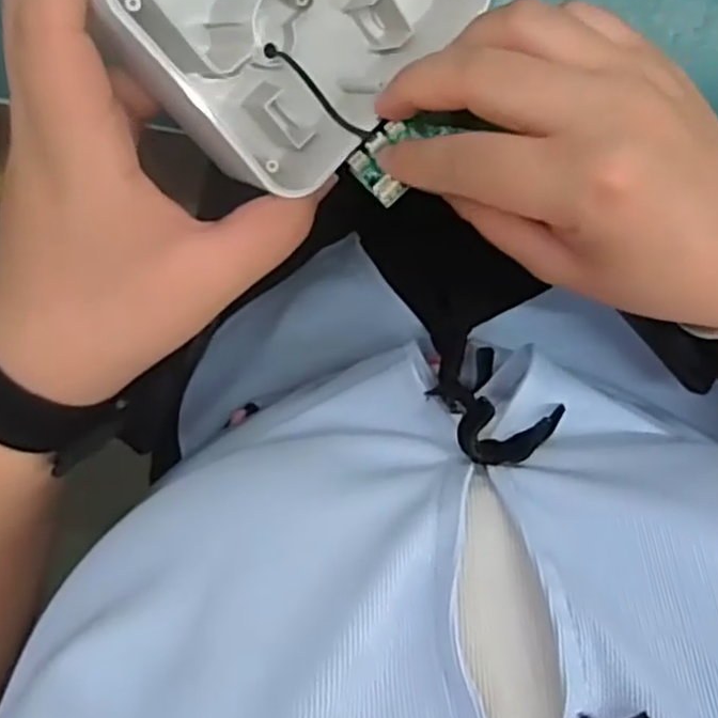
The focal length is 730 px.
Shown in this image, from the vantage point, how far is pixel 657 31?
29.3 cm

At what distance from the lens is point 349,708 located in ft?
0.69

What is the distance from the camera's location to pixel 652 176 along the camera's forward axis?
0.655 ft

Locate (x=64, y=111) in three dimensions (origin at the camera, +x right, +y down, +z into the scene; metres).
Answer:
(-0.085, -0.074, 0.213)

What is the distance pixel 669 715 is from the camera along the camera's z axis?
0.20 meters

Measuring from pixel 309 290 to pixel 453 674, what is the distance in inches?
8.74

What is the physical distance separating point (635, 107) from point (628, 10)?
5.11 inches

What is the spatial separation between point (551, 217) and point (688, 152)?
4.7cm

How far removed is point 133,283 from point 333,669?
0.12 meters

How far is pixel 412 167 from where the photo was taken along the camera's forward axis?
23.8cm

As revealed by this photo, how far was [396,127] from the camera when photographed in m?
0.26

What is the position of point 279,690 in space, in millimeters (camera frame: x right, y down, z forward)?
(-18, 77, 211)

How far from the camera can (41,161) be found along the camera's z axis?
8.76 inches

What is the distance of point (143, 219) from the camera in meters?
0.24

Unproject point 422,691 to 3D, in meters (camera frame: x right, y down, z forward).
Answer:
(0.018, 0.080, 0.211)

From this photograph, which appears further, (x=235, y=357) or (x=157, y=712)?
(x=235, y=357)

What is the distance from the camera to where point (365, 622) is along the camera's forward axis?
221 mm

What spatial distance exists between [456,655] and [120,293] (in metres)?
0.14

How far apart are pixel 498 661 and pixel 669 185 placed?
0.14 meters
